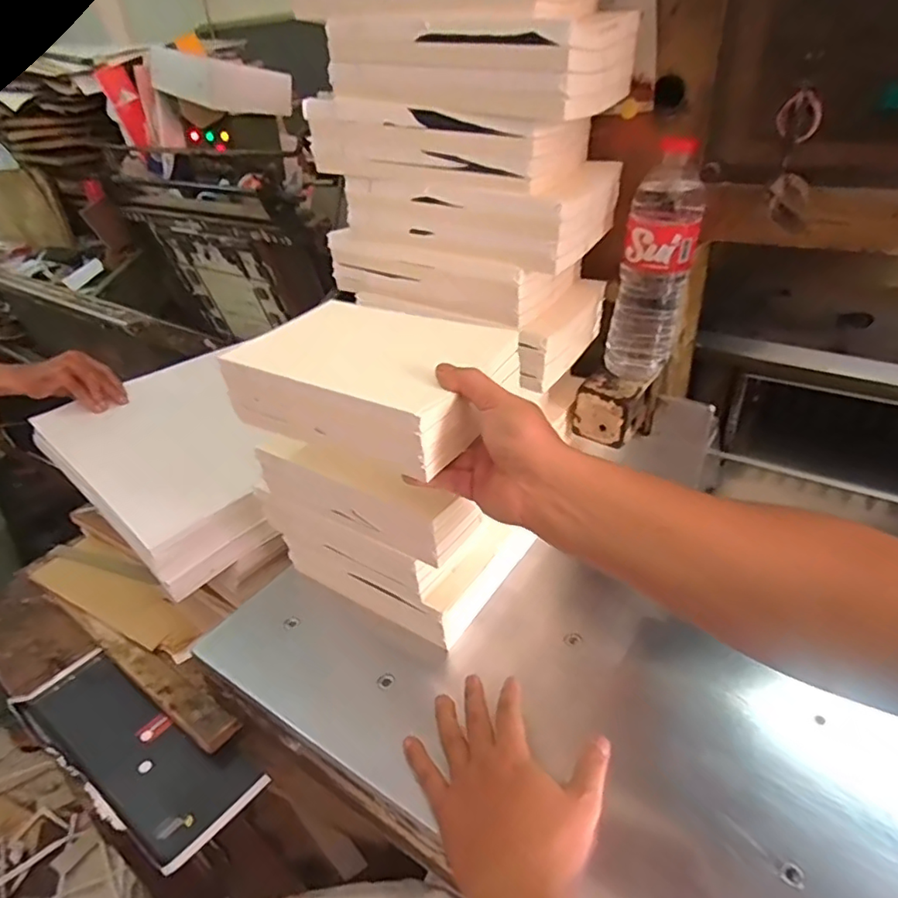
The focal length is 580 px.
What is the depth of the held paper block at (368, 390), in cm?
51.3
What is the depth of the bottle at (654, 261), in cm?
58.3
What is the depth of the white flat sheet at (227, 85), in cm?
145.3
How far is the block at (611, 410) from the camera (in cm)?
63.4
